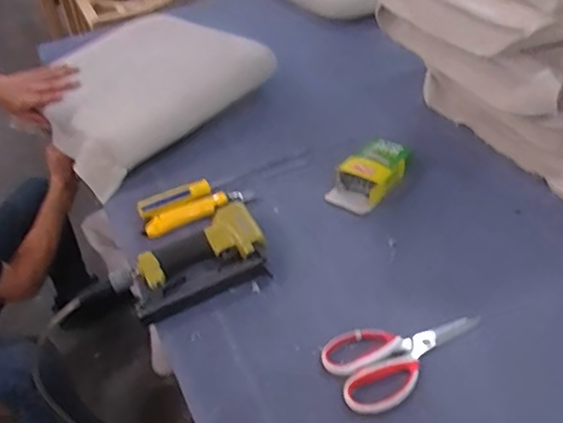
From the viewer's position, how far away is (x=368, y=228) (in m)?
0.826

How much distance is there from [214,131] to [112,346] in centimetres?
107.7

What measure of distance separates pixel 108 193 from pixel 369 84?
1.900 feet

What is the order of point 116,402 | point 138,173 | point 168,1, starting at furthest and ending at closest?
point 168,1
point 116,402
point 138,173

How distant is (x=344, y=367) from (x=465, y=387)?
0.138m

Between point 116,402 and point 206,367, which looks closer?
point 206,367

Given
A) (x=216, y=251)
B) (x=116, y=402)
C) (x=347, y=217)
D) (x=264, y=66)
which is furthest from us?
(x=116, y=402)

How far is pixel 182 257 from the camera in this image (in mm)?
774

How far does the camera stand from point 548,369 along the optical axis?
2.045 ft

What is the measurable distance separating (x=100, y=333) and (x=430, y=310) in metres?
1.343

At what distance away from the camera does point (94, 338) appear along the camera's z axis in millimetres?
1762

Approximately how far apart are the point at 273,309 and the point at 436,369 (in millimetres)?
213

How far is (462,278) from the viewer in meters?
0.721

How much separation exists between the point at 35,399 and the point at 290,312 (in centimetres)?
101.9

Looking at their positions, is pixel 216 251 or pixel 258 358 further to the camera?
pixel 216 251

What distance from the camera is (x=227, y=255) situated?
75.8 cm

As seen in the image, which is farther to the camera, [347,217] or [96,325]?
[96,325]

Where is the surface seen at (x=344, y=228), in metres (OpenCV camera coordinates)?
(0.096, 0.026, 0.830)

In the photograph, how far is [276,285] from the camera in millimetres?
735

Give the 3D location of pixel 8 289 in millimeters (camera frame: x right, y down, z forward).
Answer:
(-601, 172, 1189)

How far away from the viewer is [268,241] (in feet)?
2.612

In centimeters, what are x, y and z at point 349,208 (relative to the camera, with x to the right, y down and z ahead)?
(10.8, -0.5, 86.0)

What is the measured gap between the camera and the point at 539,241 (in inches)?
30.01
